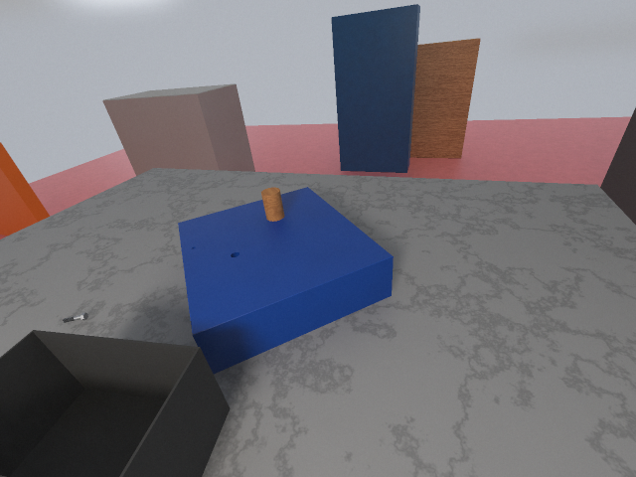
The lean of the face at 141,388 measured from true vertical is 0 degrees.
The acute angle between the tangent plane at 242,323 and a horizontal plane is 90 degrees.
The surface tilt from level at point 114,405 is 0 degrees.
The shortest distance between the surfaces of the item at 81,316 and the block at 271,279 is 4.7 inches.
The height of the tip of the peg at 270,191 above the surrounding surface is 1.4 inches.
